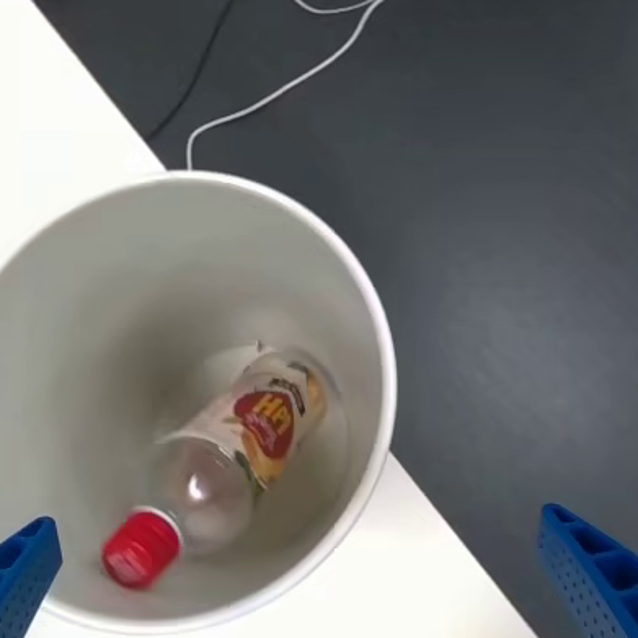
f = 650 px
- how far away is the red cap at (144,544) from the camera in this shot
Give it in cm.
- Approx. 29.6 centimetres.
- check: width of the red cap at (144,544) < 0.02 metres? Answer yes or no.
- No.
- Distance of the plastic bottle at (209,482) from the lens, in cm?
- Approx. 31.9 centimetres.
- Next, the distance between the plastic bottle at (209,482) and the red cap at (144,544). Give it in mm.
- Approx. 43 millimetres.
